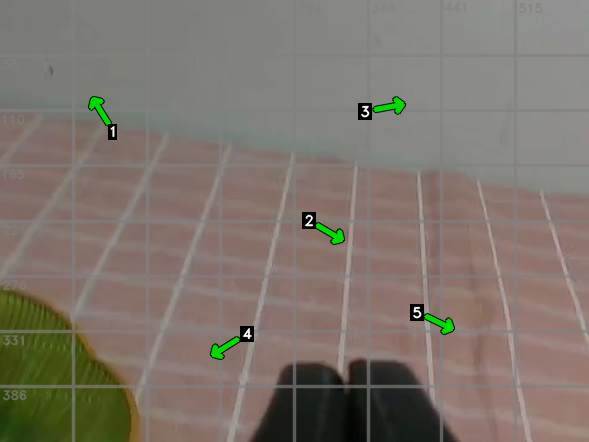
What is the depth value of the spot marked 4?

~564 millimetres

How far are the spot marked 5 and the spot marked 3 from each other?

~212 millimetres

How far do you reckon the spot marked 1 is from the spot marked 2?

~226 millimetres

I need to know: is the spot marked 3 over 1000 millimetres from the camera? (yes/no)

no

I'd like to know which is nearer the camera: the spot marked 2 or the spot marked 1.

the spot marked 2

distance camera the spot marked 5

~617 millimetres

